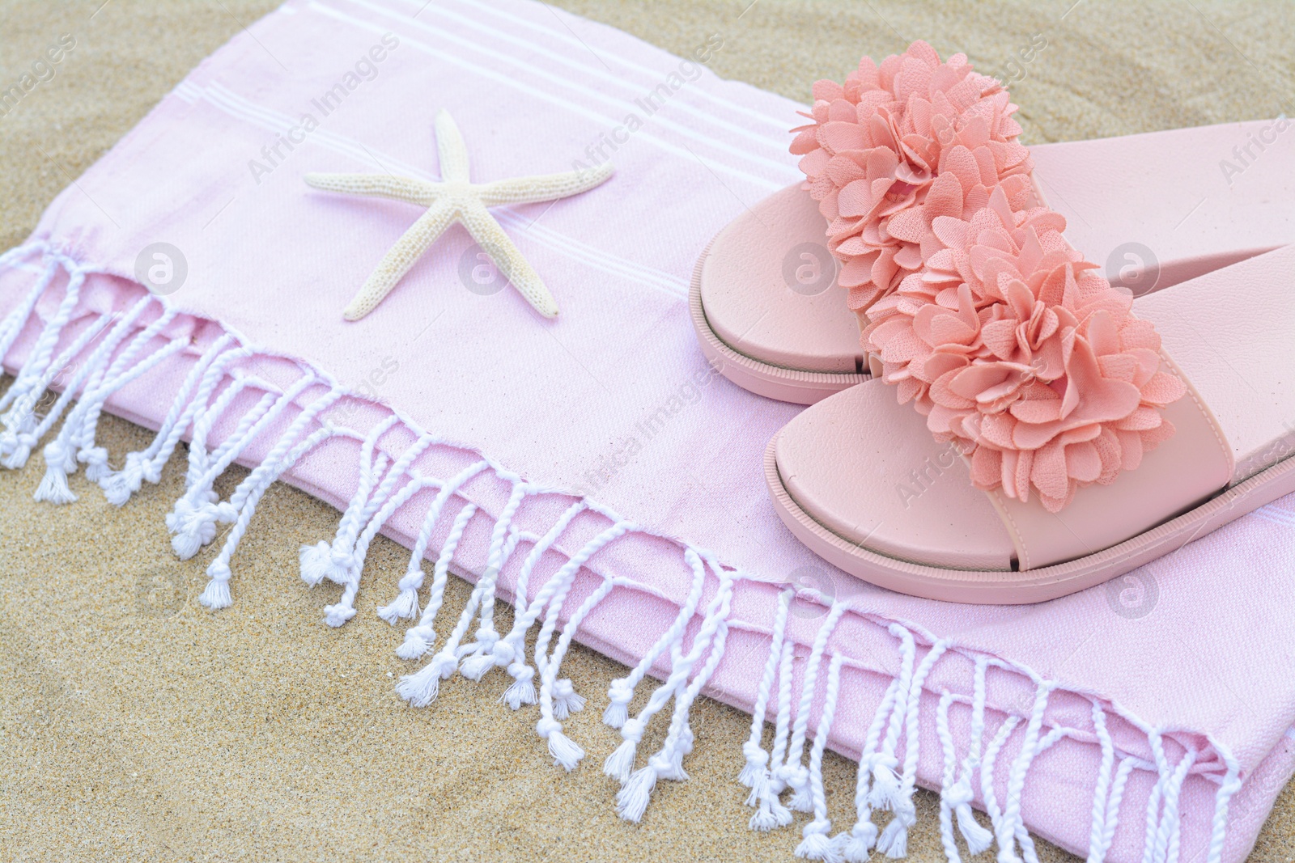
> Could you tell me the width of the starfish @ (460,211)? Answer in millimetres.
103 mm
> Q: distance between the starfish arm @ (544,187) and the starfish @ (460,211)? Answer in millimetres.
32 mm
> Give me the depth of the starfish @ (460,211). Answer in millimetres.
477 mm
